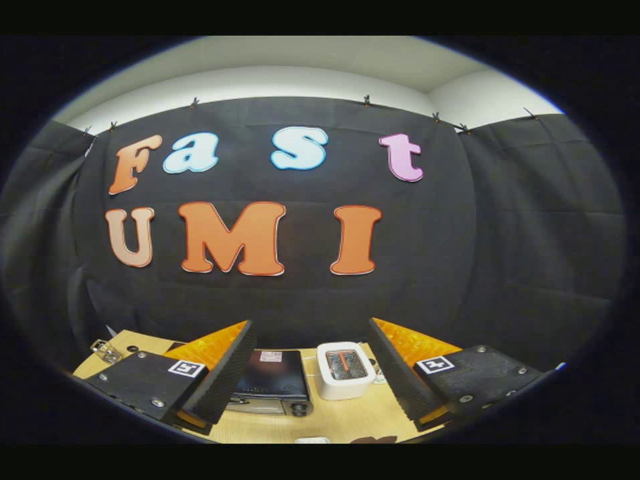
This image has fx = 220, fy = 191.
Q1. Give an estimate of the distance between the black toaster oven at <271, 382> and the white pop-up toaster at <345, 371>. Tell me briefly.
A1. Close to 7.8 inches.

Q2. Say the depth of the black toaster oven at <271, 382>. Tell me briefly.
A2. Maybe 14.2 inches.

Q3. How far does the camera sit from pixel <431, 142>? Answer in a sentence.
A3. It's 31.6 inches away.

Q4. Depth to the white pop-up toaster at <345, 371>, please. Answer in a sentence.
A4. I'd say 18.1 inches.

